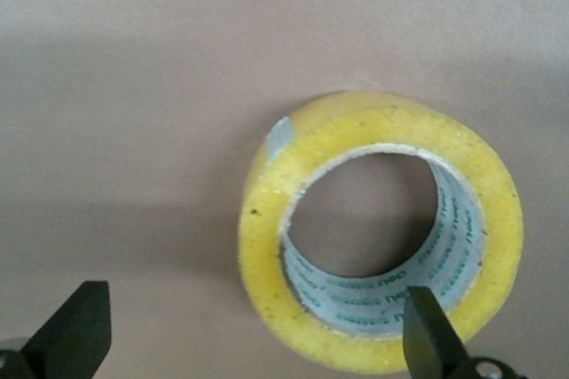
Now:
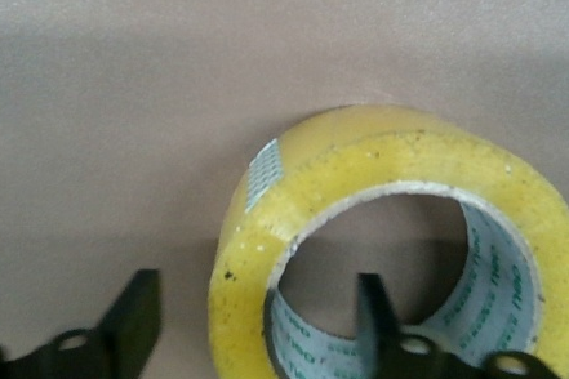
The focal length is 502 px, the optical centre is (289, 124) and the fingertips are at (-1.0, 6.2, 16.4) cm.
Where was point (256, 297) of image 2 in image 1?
[273, 228]
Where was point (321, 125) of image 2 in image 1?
[322, 104]
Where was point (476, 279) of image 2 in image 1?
[443, 227]
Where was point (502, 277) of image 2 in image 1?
[460, 222]
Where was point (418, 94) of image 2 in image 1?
[398, 82]
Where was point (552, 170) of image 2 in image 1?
[503, 142]
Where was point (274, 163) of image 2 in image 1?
[287, 130]
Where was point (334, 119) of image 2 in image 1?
[332, 99]
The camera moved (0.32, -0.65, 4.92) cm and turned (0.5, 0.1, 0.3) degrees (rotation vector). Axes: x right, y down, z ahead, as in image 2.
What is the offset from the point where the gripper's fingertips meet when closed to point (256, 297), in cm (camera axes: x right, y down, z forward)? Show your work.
In image 1: (273, 228)
Lens distortion: small
Without the rotation = (273, 228) rotated by (-0.5, -0.1, -0.3) degrees = (273, 233)
Disparity in y = 233 - 297 = -64 px
Pixels from centre = 233 - 124 = 109 px
Depth = (focal length * move down - pixels from centre * move ahead) / disparity = (502 * (-0.65) - 109 * 4.92) / (-64) = (-326.3 - 536.28) / (-64) = -862.58 / (-64) = 13.5 cm
Right of the camera = (x - centre x) * depth / focal length = (256 - 289) * 13.5 / 502 = -0.9 cm
Down from the camera = (y - centre y) * depth / focal length = (297 - 124) * 13.5 / 502 = 4.7 cm
From the fingertips = (right, down, depth) - fingertips = (-0.9, 4.7, 13.5) - (-1.0, 6.2, 16.4) = (0.1, -1.5, -2.9) cm
Is that point where the fingertips would close? maybe
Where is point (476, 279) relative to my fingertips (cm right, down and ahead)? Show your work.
In image 1: (443, 227)
Lens distortion: small
Without the rotation = (443, 227) rotated by (-0.5, -0.1, -0.3) degrees = (443, 231)
Disparity in y = 231 - 279 = -48 px
Pixels from centre = 231 - 124 = 107 px
Depth = (focal length * move down - pixels from centre * move ahead) / disparity = (502 * (-0.65) - 107 * 4.92) / (-48) = (-326.3 - 526.44) / (-48) = -852.74 / (-48) = 17.8 cm
Right of the camera = (x - centre x) * depth / focal length = (476 - 289) * 17.8 / 502 = 6.6 cm
Down from the camera = (y - centre y) * depth / focal length = (279 - 124) * 17.8 / 502 = 5.5 cm
From the fingertips = (right, down, depth) - fingertips = (6.6, 5.5, 17.8) - (-1.0, 6.2, 16.4) = (7.6, -0.7, 1.4) cm
Is that point where the fingertips would close? no
